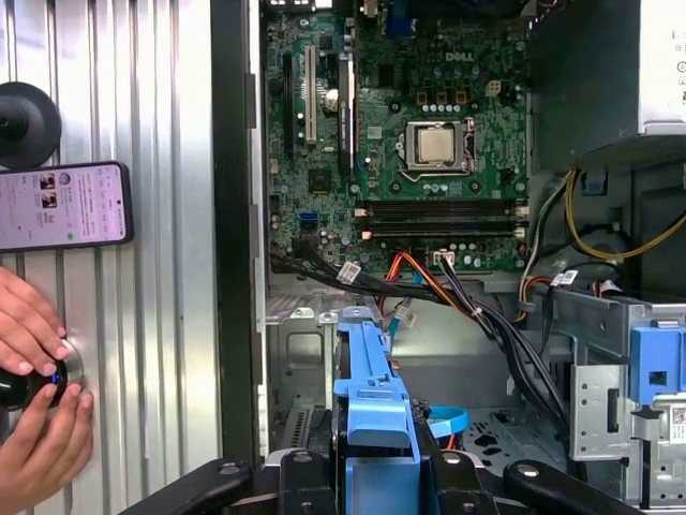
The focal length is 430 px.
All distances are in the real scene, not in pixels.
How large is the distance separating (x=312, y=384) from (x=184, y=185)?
234mm

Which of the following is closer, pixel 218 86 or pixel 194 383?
pixel 218 86

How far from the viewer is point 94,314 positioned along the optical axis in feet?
1.386

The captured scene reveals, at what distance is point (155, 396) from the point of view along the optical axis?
0.427 m

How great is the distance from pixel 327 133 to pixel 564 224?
246mm

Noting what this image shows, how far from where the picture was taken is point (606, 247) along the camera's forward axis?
412mm

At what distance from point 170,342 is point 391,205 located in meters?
0.257

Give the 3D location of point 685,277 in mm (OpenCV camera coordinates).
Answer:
(280, 12, 343)

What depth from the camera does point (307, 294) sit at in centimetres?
40.4

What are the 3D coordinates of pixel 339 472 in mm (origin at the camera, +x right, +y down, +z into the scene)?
(-1, 59, 119)

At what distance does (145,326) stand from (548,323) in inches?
14.69

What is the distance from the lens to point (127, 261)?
420mm

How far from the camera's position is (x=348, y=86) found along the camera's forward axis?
1.074 ft

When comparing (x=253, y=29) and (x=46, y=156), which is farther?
(x=46, y=156)

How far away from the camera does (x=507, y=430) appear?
0.395 metres

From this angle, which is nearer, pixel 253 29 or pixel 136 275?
pixel 253 29

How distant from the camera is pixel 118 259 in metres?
0.420

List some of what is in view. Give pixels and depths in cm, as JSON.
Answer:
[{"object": "blue carrier", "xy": [375, 397], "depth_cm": 13.5}, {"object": "phone", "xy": [63, 204], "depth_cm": 40.4}]
